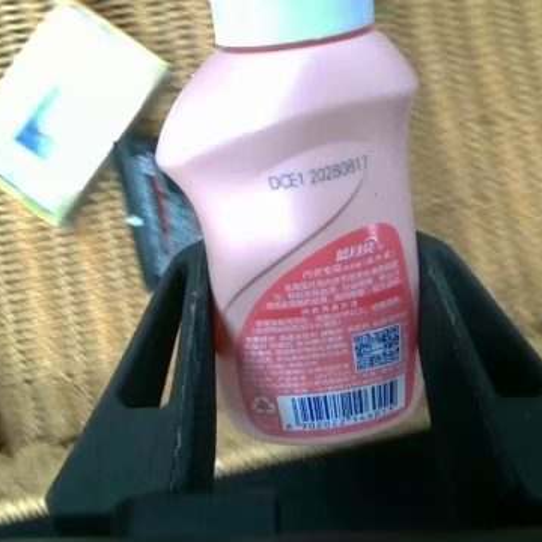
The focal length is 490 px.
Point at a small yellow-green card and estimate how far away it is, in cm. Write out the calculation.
Position in the image: (62, 110)
Edge pixels: (5, 190), (117, 29)
Span in the image = sqrt((117 - 5)^2 + (190 - 29)^2) = 196 px
Real span ≈ 9.6 cm
Depth = focal length * real span / span in the image = 490 * 9.6 / 196 = 24.0 cm
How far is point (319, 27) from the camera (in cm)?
8.2
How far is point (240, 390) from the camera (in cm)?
10.9
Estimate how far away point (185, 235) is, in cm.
23.2
